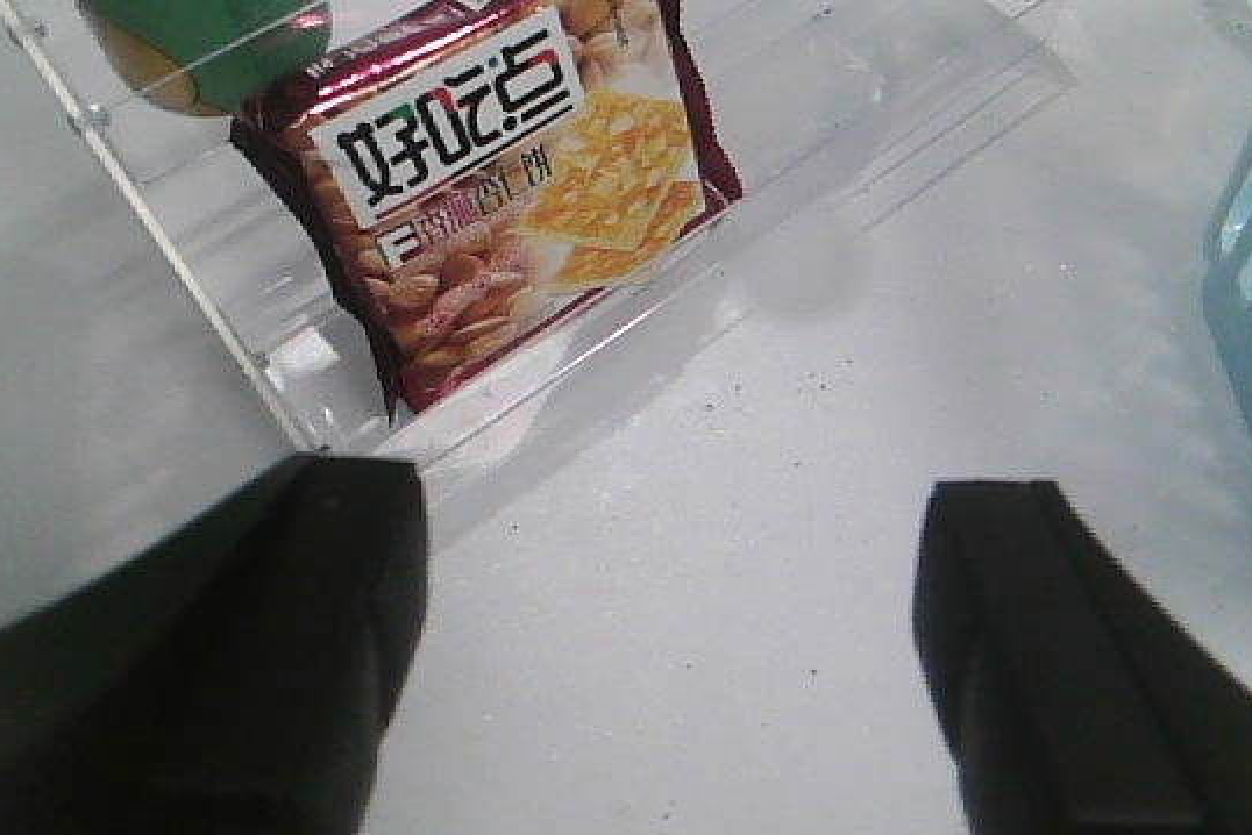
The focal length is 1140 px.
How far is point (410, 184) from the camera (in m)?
0.328
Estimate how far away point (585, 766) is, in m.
0.335
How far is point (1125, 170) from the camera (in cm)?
45.6
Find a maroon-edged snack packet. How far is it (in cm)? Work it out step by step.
Pixel: (496, 159)
Edges: (324, 260), (687, 52)
Span in pixels = sqrt((687 - 324)^2 + (260 - 52)^2) = 418 px
Actual span: about 13.4 cm
Depth = focal length * actual span / span in pixels = 1140 * 13.4 / 418 = 36.5 cm
